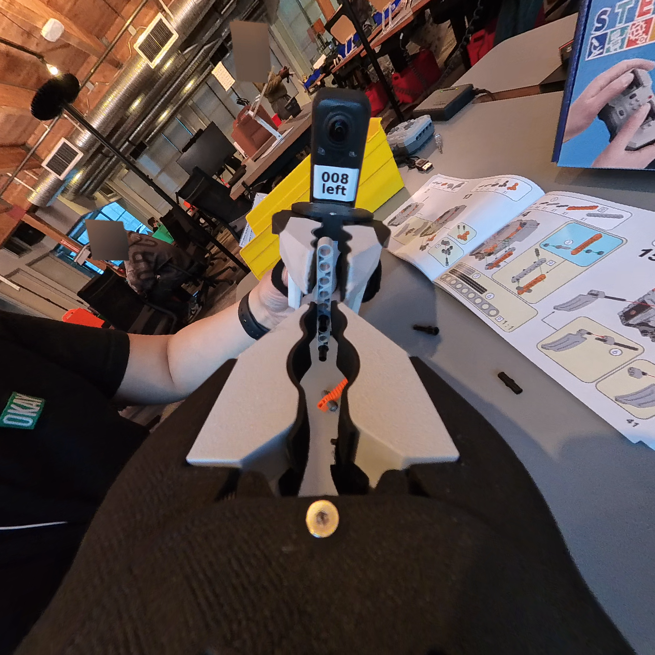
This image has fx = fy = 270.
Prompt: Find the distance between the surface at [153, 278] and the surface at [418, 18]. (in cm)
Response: about 330.1 centimeters

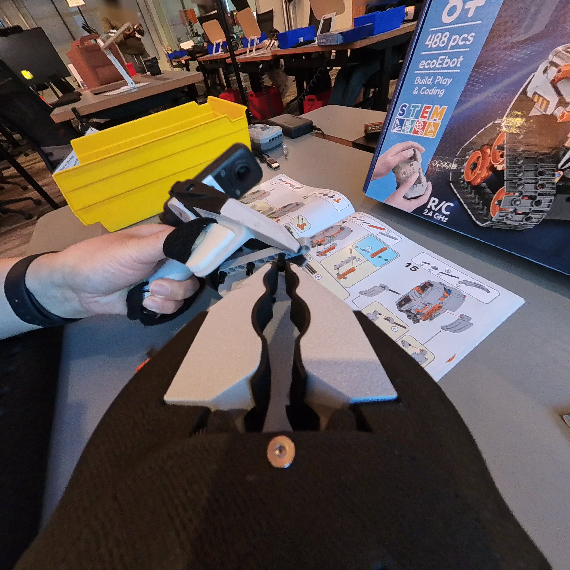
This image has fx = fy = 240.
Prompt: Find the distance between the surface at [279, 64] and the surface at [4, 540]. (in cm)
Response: about 352.0 centimeters

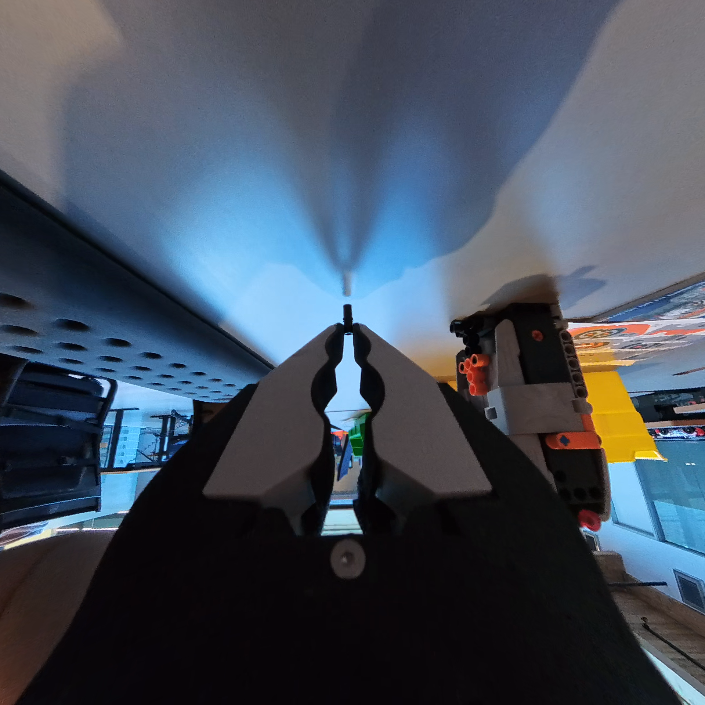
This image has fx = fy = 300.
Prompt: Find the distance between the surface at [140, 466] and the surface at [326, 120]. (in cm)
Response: about 555.5 centimeters

